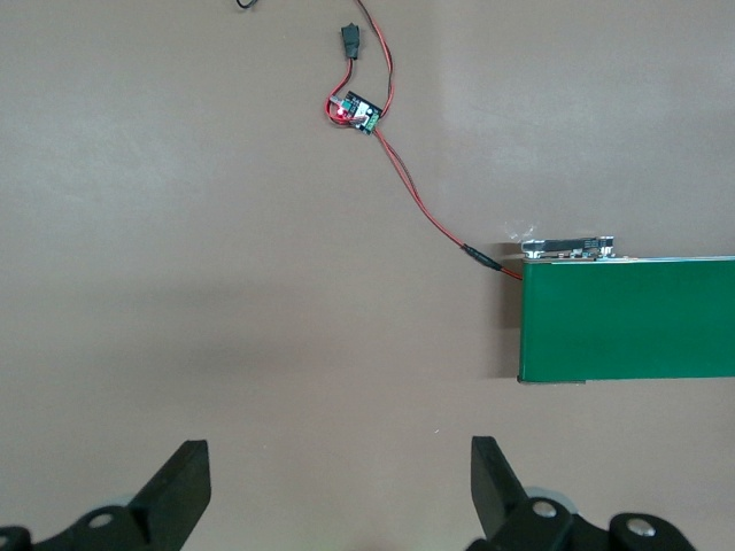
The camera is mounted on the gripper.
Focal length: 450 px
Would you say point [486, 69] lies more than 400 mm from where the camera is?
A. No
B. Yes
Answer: B
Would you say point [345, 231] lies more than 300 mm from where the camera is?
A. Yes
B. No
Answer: A
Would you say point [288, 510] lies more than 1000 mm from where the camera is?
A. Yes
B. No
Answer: B
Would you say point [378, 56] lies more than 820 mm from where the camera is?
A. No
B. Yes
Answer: A
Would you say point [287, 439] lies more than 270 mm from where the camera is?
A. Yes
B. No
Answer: A
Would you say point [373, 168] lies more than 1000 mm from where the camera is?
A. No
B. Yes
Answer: A
